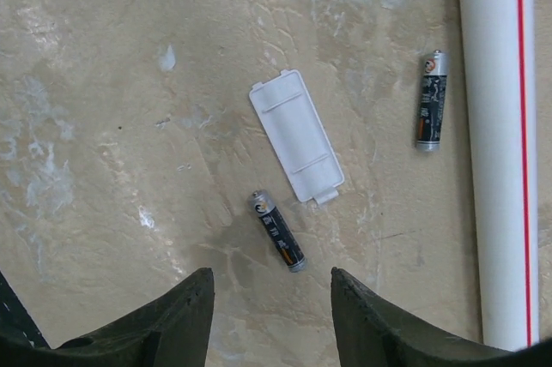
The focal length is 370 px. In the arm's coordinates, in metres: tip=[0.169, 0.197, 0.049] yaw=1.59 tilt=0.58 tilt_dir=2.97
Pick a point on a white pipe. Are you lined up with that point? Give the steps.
White pipe: pixel (496, 19)
Where the gripper would land: (264, 247)
Offset right in the image ≈ 0.087 m
Offset up in the image ≈ 0.097 m
Image right, in the arm's axes = (cos(yaw), sin(yaw)) = (cos(1.59), sin(1.59)) = (-0.019, 1.000)
Image up, in the arm's axes = (-sin(yaw), cos(yaw)) = (-1.000, -0.019)
Move = offset right × image right + offset up × image up = 0.087 × (-0.019, 1.000) + 0.097 × (-1.000, -0.019) = (-0.099, 0.085) m
Goal = tip + move = (0.169, 0.197) + (-0.099, 0.085) = (0.070, 0.282) m
Distance to move = √((-0.099)² + 0.085²) = 0.130 m
Lined up (within 0.02 m)? 0.130 ≥ 0.02, so no
